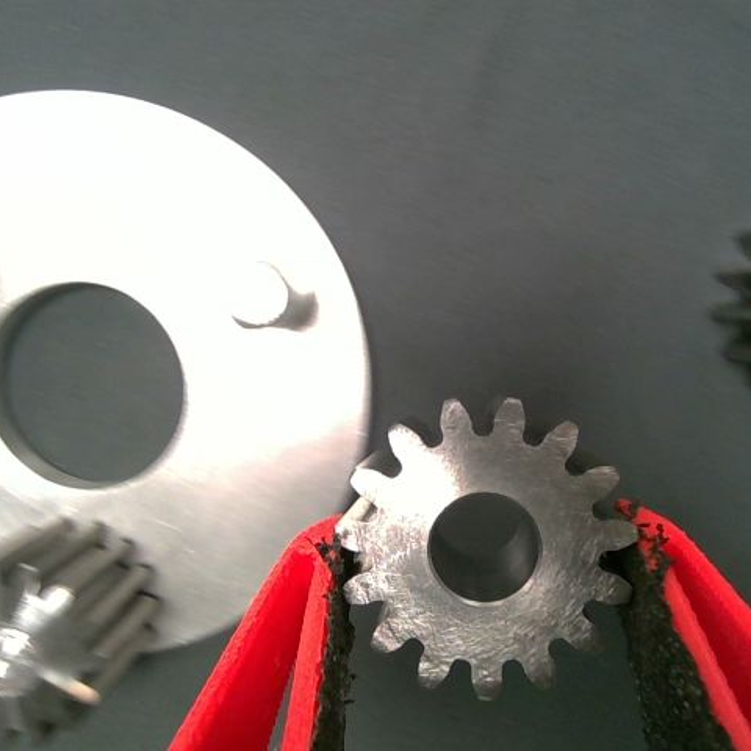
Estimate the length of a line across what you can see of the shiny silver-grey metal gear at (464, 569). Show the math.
Real size ≈ 3.7 cm
Endpoints: (398, 647), (576, 437)
Size in pixels = √((576 − 398)² + (647 − 437)²) = 275 px
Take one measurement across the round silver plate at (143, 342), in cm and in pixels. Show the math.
Real size ≈ 11.2 cm
Endpoints: (143, 102), (143, 556)
Size in pixels = 556 − 102 = 454 px
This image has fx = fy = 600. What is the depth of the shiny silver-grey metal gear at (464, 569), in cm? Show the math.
Depth = focal length × real size ÷ size in pixels = 600 × 3.7 ÷ 275 = 8.1 cm
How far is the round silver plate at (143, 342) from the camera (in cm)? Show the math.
Depth = focal length × real size ÷ size in pixels = 600 × 11.2 ÷ 454 = 14.8 cm
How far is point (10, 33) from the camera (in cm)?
14.6
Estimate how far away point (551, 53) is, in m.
0.145
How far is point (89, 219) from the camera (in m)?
0.143
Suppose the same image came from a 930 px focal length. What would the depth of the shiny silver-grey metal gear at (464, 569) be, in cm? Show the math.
Depth = focal length × real size ÷ size in pixels = 930 × 3.7 ÷ 275 = 12.5 cm
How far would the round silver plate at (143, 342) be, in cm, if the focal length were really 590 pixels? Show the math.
Depth = focal length × real size ÷ size in pixels = 590 × 11.2 ÷ 454 = 14.6 cm
